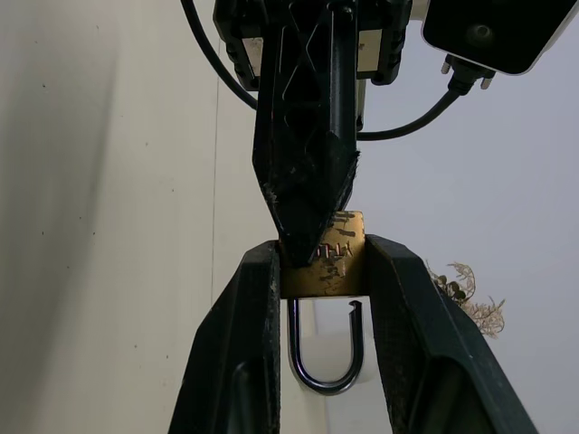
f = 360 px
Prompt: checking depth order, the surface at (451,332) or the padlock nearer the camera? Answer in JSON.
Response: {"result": "surface at (451,332)"}

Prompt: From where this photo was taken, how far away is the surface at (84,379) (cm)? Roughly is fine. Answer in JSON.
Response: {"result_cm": 19}

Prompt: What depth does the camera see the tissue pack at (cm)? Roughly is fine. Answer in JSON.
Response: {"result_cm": null}

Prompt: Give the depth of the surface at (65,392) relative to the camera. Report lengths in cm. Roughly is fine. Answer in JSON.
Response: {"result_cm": 17}

